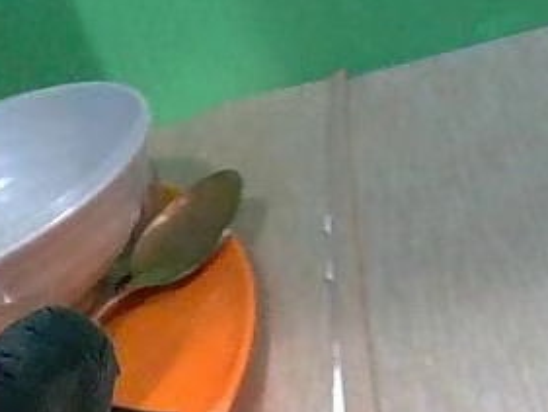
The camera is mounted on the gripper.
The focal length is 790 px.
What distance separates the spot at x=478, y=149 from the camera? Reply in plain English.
That's 364 mm.

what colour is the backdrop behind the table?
Green

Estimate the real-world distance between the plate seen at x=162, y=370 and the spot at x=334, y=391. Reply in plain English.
I'd say 61 mm.

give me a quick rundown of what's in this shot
A white bowl and a spoon sit on an orange plate on a pale greyish-brown surface, with a green backdrop behind and a dark rounded tip at the lower left.

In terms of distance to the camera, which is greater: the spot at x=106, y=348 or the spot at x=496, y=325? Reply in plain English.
The spot at x=496, y=325 is further.

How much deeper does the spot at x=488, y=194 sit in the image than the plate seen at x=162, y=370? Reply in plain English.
56 mm behind.

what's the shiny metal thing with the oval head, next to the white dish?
It's a spoon.

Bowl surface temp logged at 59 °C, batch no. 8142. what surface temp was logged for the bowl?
The bowl's surface temp was logged at 59 °C.

